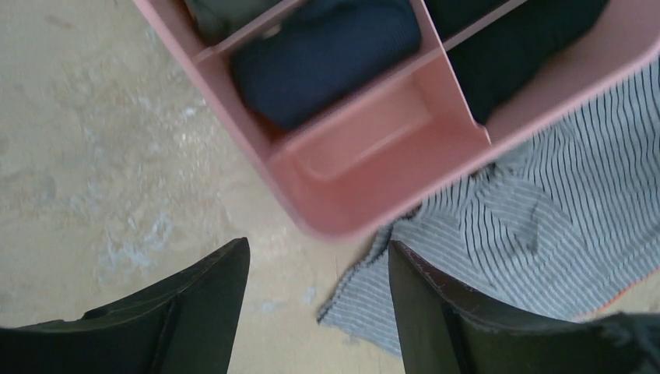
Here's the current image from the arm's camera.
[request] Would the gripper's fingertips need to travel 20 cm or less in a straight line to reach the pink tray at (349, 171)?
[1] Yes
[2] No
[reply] 1
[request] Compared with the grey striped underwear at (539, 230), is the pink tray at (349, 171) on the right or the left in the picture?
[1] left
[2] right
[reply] 1
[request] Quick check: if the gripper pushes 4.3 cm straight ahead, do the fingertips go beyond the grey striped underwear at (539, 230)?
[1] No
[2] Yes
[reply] 1
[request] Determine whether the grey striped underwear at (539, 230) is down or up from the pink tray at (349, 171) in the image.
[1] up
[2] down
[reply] 2
